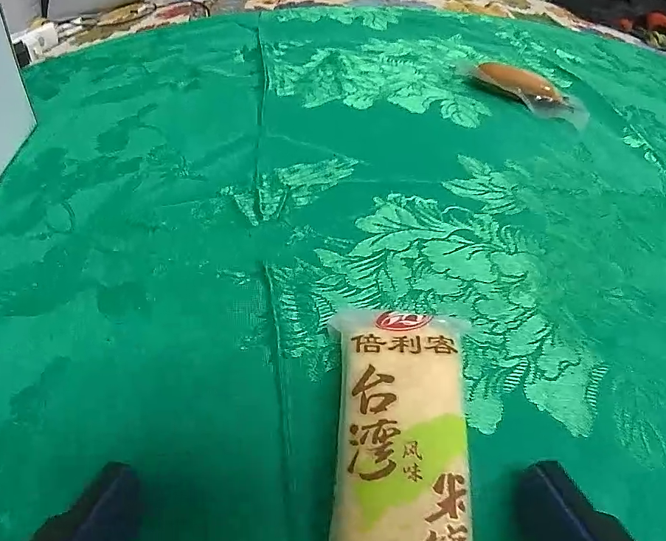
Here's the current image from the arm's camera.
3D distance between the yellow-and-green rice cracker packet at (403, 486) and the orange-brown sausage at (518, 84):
10.1 in
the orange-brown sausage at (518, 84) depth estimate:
10.1 in
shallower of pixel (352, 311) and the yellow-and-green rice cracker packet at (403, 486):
the yellow-and-green rice cracker packet at (403, 486)
